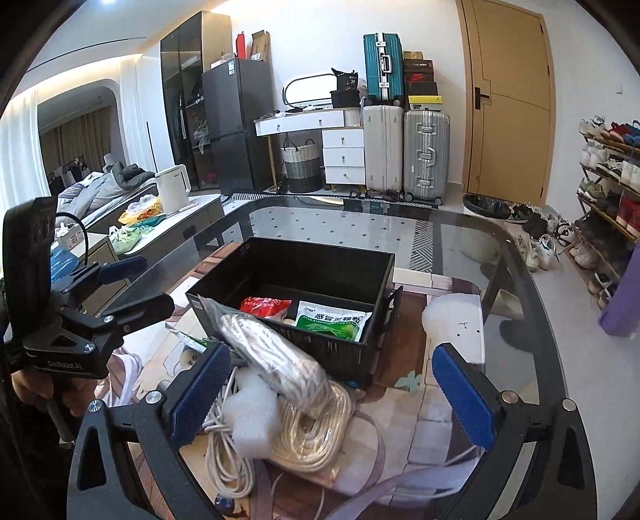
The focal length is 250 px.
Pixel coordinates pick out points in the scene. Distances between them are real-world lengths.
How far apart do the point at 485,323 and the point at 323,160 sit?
213.5 centimetres

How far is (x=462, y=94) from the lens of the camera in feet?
4.797

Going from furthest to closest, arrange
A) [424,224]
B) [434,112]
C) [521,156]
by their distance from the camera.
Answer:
[521,156], [434,112], [424,224]

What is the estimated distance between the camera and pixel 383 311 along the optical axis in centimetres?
20.9

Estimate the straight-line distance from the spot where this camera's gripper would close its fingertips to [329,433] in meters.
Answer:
0.081

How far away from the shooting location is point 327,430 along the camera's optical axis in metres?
0.157

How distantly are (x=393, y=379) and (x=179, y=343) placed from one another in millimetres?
244

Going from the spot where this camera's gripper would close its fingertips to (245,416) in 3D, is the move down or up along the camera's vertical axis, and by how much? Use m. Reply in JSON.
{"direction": "down", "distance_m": 0.054}

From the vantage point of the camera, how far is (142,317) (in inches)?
4.63

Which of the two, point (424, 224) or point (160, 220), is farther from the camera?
point (160, 220)

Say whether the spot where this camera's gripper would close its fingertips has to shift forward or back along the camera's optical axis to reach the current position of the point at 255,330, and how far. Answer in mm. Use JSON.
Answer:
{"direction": "forward", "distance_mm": 26}

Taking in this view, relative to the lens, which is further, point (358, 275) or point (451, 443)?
point (358, 275)

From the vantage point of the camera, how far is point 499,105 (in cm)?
136.9

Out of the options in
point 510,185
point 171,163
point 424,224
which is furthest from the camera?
point 171,163

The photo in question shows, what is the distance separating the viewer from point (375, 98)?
4.792ft

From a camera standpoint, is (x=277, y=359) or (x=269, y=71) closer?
(x=277, y=359)

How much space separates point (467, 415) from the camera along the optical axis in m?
0.068

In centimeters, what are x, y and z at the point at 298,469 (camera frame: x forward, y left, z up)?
(13.4, 2.4, -13.6)

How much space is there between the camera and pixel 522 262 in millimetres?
349

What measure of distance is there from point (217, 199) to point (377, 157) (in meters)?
1.226

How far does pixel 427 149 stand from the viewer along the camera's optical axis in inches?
59.27

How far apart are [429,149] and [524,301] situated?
161.1 centimetres

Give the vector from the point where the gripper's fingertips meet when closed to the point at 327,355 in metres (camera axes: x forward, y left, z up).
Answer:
(0.044, 0.004, -0.020)

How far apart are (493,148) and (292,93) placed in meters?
1.964

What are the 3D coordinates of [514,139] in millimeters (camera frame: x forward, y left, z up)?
(1488, -1641, 1242)

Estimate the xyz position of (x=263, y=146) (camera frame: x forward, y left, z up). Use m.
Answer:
(2.109, 0.668, 1.285)

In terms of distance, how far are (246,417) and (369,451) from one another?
9.6cm
